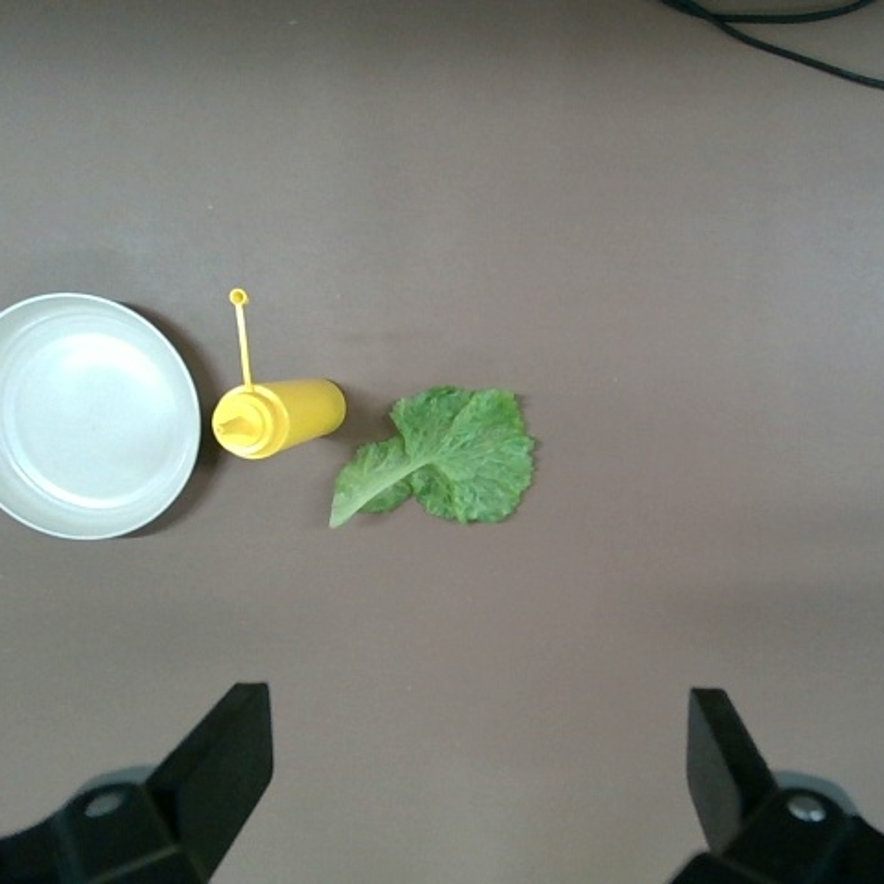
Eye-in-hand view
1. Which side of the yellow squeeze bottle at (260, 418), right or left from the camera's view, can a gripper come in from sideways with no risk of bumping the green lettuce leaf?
left
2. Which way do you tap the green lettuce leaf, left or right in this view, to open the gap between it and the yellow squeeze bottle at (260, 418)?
right
